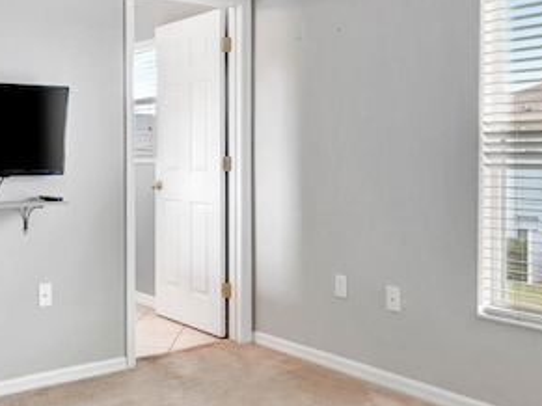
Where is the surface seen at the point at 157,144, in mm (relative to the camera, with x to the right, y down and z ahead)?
(-798, -412, 5044)

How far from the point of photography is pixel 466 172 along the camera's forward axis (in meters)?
3.42

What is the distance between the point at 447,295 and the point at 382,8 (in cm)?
142

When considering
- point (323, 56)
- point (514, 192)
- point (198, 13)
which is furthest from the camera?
point (198, 13)

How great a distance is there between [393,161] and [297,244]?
83cm

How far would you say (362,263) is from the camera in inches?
153

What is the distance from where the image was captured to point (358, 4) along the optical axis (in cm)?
385

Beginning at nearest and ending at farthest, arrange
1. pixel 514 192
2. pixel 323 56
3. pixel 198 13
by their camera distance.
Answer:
pixel 514 192
pixel 323 56
pixel 198 13

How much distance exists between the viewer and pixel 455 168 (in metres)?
3.46

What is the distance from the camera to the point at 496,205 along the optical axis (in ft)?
11.1

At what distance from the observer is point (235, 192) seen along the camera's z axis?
4.46 m

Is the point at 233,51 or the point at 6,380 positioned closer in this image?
the point at 6,380

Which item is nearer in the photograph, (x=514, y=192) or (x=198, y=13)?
(x=514, y=192)

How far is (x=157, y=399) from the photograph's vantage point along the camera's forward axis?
11.3 feet

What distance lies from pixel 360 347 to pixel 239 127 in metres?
1.47

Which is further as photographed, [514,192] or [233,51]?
[233,51]

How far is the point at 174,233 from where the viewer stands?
4.94 m

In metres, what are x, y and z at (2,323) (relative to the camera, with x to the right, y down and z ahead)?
(-1.30, 0.59, 3.39)

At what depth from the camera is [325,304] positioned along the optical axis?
410 centimetres

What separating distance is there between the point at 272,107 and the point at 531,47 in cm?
154

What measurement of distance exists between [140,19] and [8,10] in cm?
199

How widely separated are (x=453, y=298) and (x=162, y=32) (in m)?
2.64

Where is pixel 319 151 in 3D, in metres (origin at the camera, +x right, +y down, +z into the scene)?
(0.25, -0.28, 4.08)
